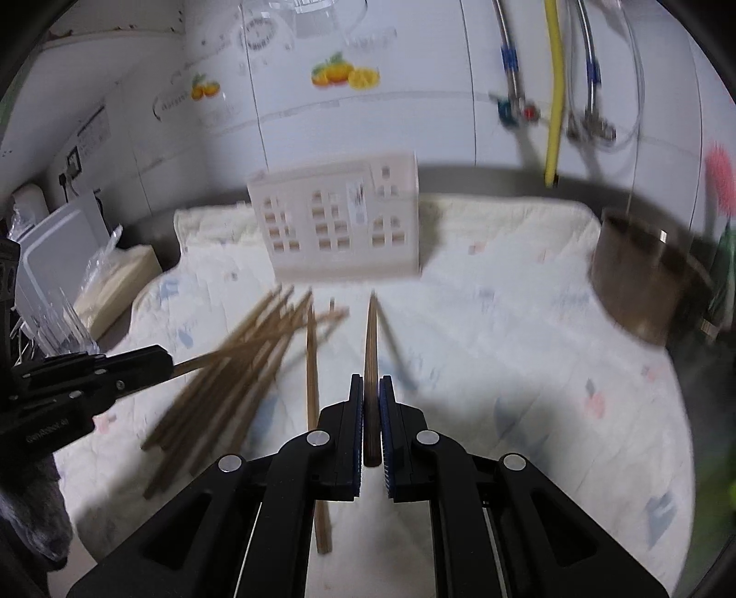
### Depth ordering question: the spot at pixel 421,335 in front of the spot at pixel 301,243 relative to the camera? Answer yes or no.
Yes

### If I'm looking through this camera, how far away is the spot at pixel 527,139?
The spot at pixel 527,139 sits about 0.316 m away.

### How far is the spot at pixel 306,300 from where the picture was taken?
The camera is 0.318 m from the spot at pixel 306,300.

### Which one's nearer, the spot at pixel 387,328 or the spot at pixel 582,402?
The spot at pixel 582,402.

### Kindly provide the distance between the spot at pixel 387,328 and the spot at pixel 582,402.
roughly 0.192 m

### How much distance lies between the spot at pixel 306,300 and the spot at pixel 173,271, point to point?
About 0.304 m apart.

